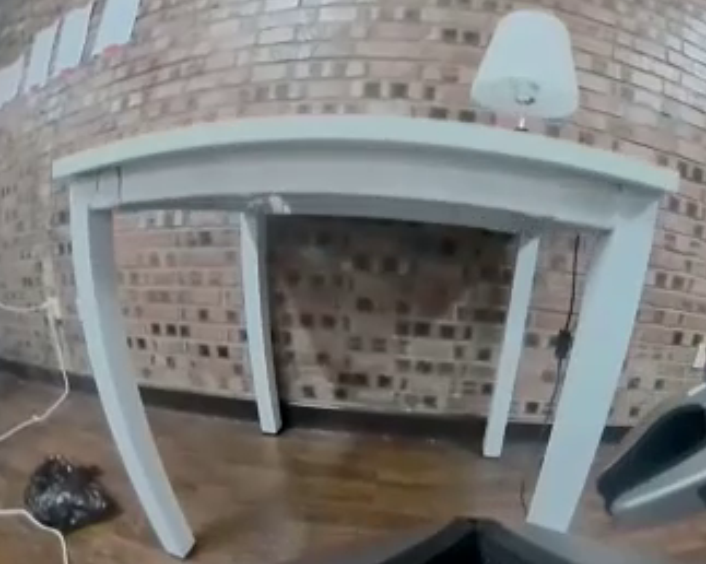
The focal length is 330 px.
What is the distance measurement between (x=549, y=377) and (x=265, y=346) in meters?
0.873

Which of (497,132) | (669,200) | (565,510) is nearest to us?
(497,132)

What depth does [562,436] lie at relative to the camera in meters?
0.334

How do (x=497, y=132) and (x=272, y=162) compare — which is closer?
(x=497, y=132)

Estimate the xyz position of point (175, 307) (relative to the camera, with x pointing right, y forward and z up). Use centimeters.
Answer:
(-59.8, 113.3, -6.5)

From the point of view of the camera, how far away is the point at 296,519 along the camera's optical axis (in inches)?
26.54

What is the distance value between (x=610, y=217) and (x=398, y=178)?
0.229 meters

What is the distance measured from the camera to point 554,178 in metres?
0.295

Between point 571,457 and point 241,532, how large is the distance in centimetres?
72.4

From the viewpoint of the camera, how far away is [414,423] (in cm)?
97.3

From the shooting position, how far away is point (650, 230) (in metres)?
0.271

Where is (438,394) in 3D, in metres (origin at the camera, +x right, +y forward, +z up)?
(0.251, 0.951, -0.345)

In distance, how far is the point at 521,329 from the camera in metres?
0.780

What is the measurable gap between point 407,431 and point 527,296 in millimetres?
579

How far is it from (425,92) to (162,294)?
3.326ft

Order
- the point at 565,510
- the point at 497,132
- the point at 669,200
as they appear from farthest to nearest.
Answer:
the point at 669,200
the point at 565,510
the point at 497,132

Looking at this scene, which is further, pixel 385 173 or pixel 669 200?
pixel 669 200

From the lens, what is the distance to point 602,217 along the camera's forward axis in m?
0.286

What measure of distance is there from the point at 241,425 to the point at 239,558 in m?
0.555

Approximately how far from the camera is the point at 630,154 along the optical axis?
2.373ft

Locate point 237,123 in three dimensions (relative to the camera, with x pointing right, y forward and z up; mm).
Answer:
(-125, 353, 165)

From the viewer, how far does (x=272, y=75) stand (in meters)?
0.961
